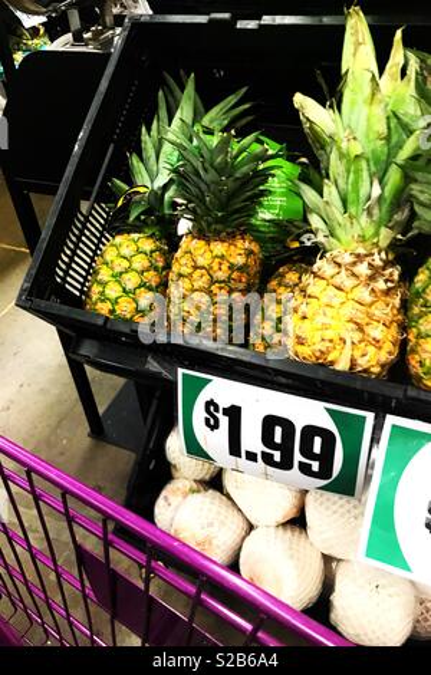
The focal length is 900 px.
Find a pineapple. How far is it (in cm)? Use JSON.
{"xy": [151, 207], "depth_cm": 98.6}
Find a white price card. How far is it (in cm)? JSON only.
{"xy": [273, 434], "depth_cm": 82.0}
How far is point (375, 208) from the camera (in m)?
0.820
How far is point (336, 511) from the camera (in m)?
0.960
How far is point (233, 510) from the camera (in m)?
1.040
